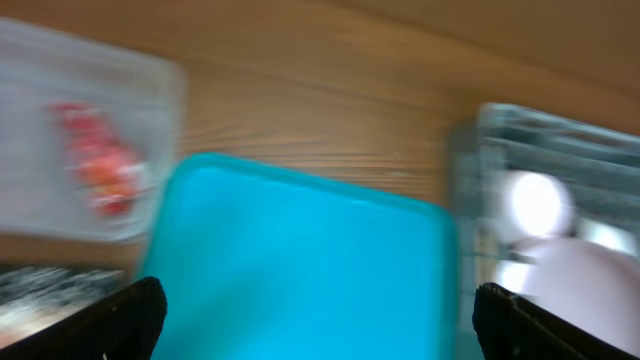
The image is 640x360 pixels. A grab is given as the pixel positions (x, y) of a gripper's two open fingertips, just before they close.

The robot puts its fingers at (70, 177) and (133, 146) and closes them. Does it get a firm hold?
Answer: Yes

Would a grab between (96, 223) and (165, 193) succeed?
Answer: No

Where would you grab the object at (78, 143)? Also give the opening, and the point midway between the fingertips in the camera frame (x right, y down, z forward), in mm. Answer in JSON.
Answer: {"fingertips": [[65, 175], [134, 144]], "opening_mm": 80, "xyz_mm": [-260, -26, 382]}

